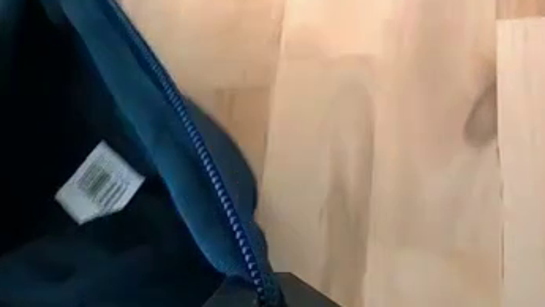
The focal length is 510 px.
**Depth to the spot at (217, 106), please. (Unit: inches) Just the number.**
9.2

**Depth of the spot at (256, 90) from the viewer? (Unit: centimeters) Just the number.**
23.3

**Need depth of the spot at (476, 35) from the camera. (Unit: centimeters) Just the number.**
22.4

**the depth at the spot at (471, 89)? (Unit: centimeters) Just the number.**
21.4

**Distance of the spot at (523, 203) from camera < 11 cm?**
No.

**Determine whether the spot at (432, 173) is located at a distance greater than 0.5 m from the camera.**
No.

